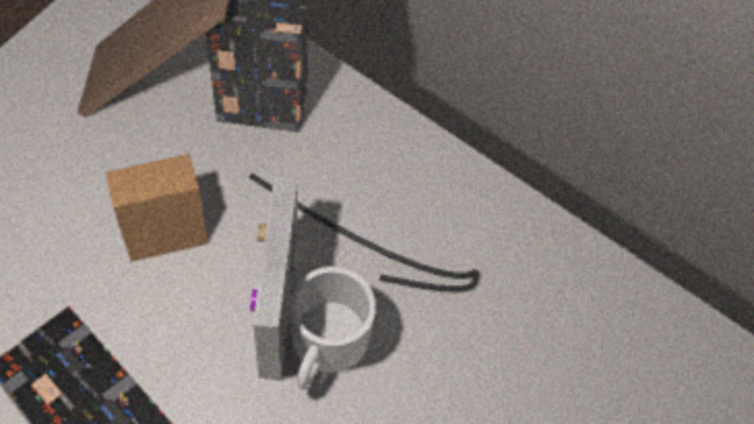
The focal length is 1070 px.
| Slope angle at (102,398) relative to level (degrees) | 12° |
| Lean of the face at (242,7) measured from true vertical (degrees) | 90° |
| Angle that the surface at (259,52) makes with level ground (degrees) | 90° |
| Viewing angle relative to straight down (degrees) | 28° |
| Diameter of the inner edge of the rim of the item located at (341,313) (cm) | 6.5 centimeters |
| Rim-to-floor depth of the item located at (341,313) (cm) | 6.6 centimeters |
